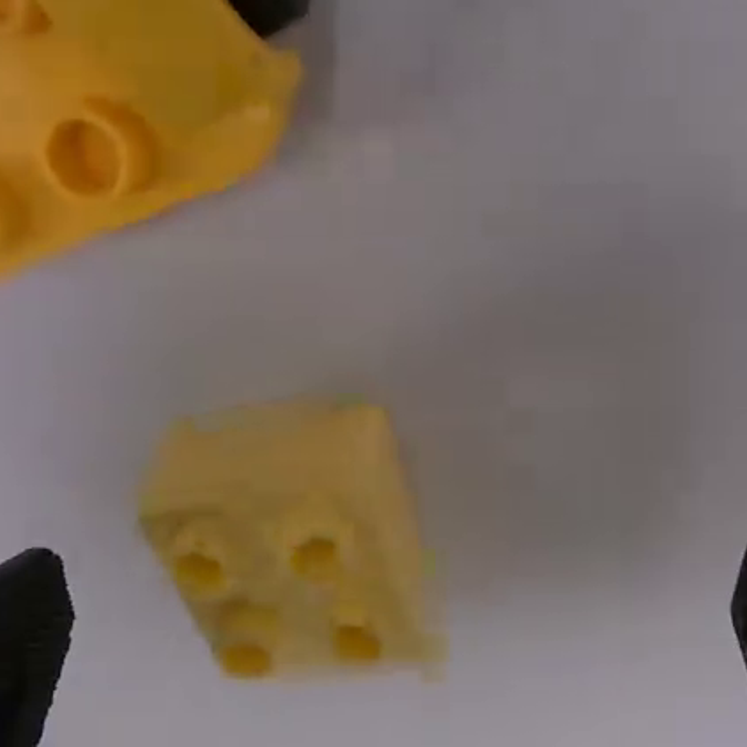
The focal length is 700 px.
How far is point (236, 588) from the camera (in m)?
0.095
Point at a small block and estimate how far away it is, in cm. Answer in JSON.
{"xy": [291, 544], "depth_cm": 9.1}
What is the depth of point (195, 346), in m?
0.101
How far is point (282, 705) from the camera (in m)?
0.141
